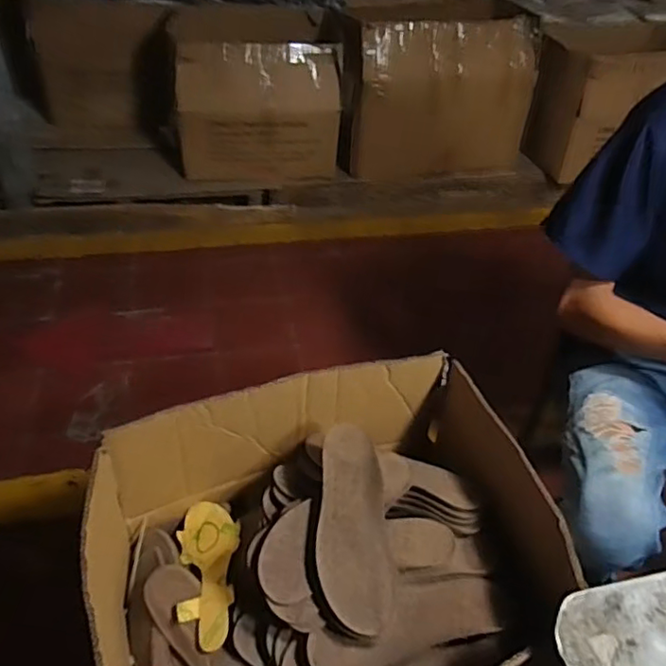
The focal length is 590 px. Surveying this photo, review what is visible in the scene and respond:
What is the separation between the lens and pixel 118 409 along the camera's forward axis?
54.60 inches

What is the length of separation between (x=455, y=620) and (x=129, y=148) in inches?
75.29

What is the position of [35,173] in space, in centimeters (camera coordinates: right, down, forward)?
(-95.5, -51.2, 190.9)

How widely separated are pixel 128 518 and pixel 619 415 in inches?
26.96

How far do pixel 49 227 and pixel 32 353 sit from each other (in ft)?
1.891

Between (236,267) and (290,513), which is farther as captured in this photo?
(236,267)

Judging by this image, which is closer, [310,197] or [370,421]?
[370,421]

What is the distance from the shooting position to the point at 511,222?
83.44 inches

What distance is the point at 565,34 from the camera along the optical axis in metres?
2.141

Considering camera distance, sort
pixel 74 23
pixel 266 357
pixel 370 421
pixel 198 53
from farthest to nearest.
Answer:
pixel 74 23
pixel 198 53
pixel 266 357
pixel 370 421

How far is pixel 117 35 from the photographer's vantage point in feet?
6.556

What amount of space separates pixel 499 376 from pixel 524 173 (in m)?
0.736

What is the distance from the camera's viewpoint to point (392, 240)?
194.6 cm

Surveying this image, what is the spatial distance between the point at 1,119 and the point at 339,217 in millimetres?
1075

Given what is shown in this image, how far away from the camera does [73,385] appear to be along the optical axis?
1.367 m

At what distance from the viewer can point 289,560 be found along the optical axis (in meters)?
0.710

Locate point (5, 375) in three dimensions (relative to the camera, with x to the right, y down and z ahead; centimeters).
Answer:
(-76.0, 9.8, 137.8)

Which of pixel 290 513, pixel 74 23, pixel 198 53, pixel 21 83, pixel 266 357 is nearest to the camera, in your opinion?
pixel 290 513

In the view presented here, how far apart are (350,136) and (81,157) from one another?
2.948 ft

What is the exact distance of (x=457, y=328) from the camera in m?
2.010

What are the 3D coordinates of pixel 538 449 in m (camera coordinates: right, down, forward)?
(0.419, 0.238, 1.210)

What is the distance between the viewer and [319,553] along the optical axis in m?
0.714

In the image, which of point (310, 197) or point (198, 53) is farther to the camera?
point (310, 197)
